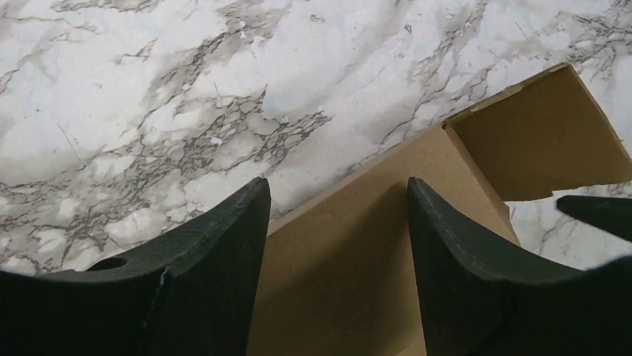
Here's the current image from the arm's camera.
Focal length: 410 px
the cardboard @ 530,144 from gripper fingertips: 11.3 centimetres
